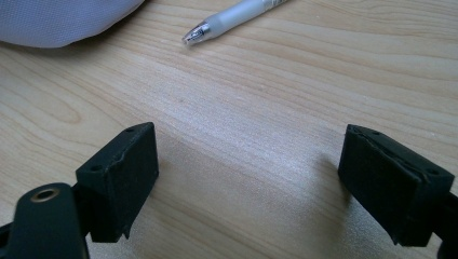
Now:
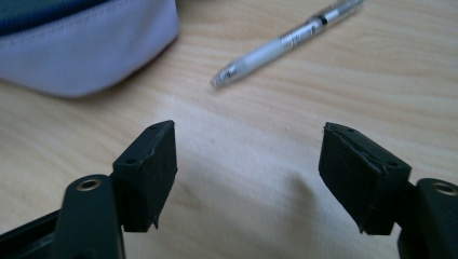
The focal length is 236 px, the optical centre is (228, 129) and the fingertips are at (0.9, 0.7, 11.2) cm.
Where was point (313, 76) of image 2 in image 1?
[294, 35]
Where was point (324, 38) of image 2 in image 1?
out of view
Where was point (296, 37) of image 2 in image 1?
out of view
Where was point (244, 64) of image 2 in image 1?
[219, 22]
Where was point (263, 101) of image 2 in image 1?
[237, 61]
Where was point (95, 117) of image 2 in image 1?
[60, 76]
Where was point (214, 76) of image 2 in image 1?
[186, 34]
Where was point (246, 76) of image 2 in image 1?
[221, 35]
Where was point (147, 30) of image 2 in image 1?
out of view
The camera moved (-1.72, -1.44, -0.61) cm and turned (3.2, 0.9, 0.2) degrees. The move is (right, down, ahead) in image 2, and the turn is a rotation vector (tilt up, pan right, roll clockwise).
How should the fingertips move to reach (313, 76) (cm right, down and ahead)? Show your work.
In image 1: (294, 35)
Lens distortion: small
With the camera's turn undone = (294, 35) rotated by (-3.2, -0.9, -0.2) degrees = (288, 50)
Shift in y = 50 - 76 = -26 px
Pixels from centre = 50 - 129 = -79 px
Depth = (focal length * move down - pixels from centre * move ahead) / shift = (236 * (-1.44) - (-79) * (-0.61)) / (-26) = (-339.84 - 48.19) / (-26) = -388.03 / (-26) = 14.9 cm
Right of the camera = (x - centre x) * depth / focal length = (313 - 228) * 14.9 / 236 = 5.4 cm
Down from the camera = (y - centre y) * depth / focal length = (76 - 129) * 14.9 / 236 = -3.3 cm
Offset = (right, down, depth) - fingertips = (5.4, -3.3, 14.9) - (0.9, 0.7, 11.2) = (4.5, -4.0, 3.7) cm
Would the fingertips close on that exact spot? no
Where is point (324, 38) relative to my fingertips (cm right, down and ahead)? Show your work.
In image 1: out of view, so can't triangulate
Depth ~ 17.0 cm
Right of the camera = (x - centre x) * depth / focal length = (324 - 228) * 17.0 / 236 = 6.9 cm
Down from the camera = (y - centre y) * depth / focal length = (38 - 129) * 17.0 / 236 = -6.6 cm
Offset = (right, down, depth) - fingertips = (6.9, -6.6, 17.0) - (0.9, 0.7, 11.2) = (6.0, -7.3, 5.8) cm
Would the fingertips close on that exact spot? no
